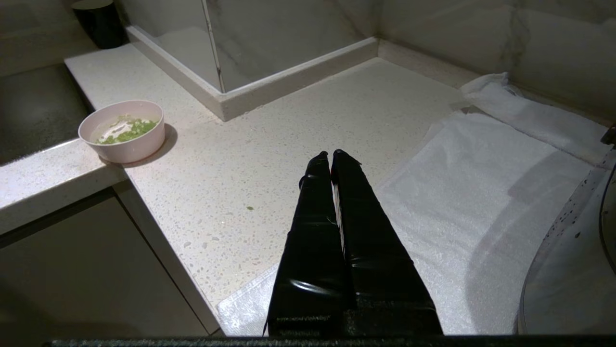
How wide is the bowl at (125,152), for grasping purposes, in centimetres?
about 11.2 cm
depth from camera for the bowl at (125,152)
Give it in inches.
about 16.8 in
